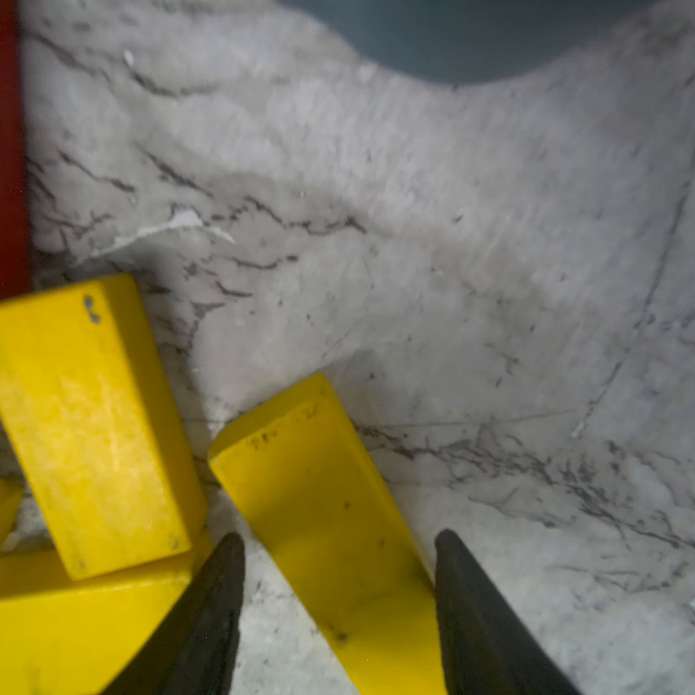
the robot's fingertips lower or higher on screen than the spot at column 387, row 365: lower
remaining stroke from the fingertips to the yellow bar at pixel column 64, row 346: 0.6 cm
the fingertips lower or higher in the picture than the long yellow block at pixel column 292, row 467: lower
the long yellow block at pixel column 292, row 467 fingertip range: 2.7 cm
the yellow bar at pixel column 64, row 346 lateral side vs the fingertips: left
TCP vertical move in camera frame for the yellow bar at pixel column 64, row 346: up
